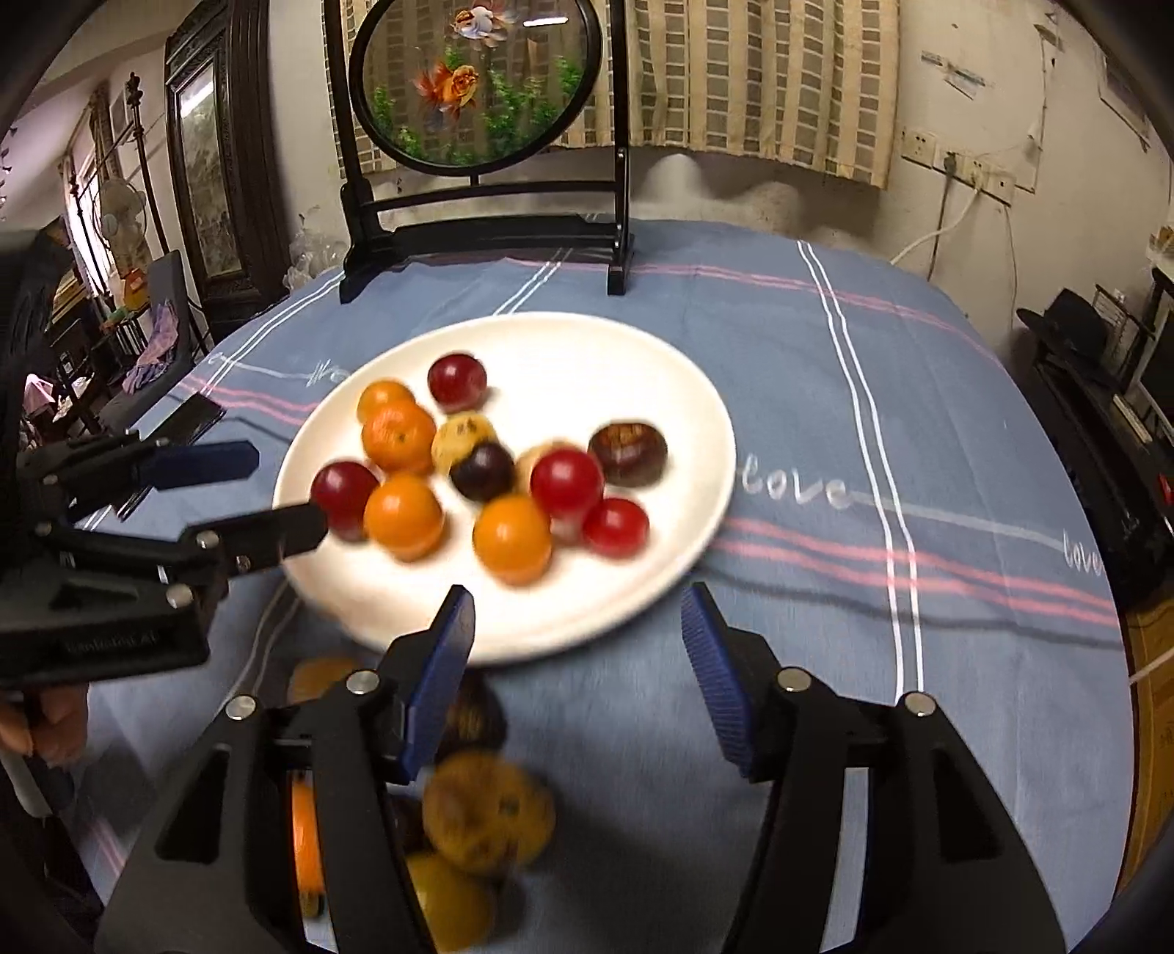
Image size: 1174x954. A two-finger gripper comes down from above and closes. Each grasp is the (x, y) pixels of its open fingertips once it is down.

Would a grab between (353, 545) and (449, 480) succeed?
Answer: No

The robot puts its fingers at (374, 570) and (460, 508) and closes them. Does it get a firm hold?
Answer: Yes

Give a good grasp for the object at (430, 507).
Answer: [[365, 564], [461, 502]]

